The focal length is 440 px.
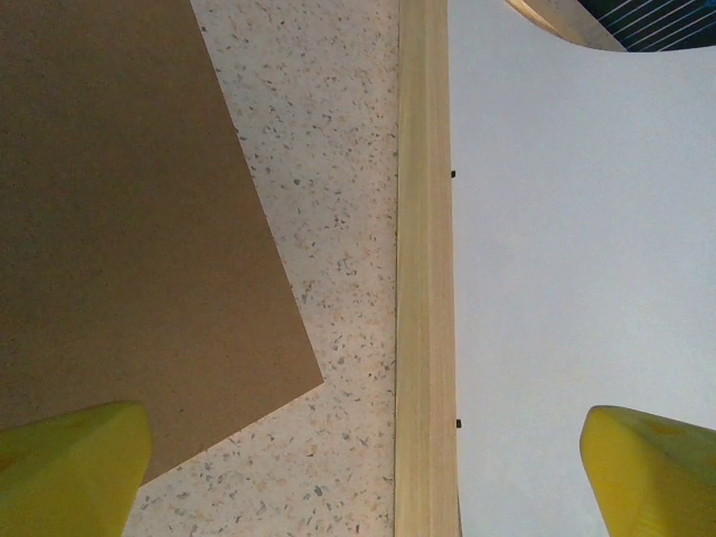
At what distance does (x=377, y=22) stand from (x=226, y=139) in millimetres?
139

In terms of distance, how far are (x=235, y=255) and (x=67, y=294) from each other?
63 millimetres

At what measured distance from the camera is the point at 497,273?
29.6 cm

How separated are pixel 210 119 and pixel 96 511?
15.8 centimetres

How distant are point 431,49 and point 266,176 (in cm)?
14.0

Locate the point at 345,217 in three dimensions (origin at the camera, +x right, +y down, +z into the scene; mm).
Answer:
(-7, -26, 227)

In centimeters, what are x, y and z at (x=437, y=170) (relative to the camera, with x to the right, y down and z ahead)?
(4.4, -5.4, 24.2)

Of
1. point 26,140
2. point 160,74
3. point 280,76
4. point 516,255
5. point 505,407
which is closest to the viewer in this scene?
point 26,140

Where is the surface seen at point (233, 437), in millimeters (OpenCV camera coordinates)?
(-50, 69, 175)

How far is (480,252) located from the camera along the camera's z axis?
0.289 metres

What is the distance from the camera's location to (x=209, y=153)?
18.7 cm

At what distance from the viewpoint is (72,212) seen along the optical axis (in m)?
0.153

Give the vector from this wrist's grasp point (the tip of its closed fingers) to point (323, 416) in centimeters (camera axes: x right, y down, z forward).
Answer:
(-1.7, 3.4, 10.8)

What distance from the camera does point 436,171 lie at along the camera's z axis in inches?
9.50

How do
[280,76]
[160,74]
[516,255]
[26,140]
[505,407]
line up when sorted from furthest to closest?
[516,255], [505,407], [280,76], [160,74], [26,140]

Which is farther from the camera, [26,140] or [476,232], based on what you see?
[476,232]

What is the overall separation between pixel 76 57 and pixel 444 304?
0.193 metres

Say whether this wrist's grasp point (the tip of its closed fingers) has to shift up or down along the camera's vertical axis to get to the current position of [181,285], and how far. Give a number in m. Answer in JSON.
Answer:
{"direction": "up", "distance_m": 0.027}

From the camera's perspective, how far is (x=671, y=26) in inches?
20.18

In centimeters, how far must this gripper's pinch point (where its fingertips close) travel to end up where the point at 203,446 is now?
10.1

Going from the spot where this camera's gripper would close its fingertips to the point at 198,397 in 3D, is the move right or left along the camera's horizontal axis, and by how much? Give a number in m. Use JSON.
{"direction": "left", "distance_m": 0.063}

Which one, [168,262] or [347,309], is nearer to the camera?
[168,262]

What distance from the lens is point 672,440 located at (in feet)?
0.239

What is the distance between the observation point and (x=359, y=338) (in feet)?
0.722

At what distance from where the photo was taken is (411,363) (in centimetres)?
22.4

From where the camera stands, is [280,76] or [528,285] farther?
[528,285]

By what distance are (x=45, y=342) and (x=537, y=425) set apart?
0.931 ft
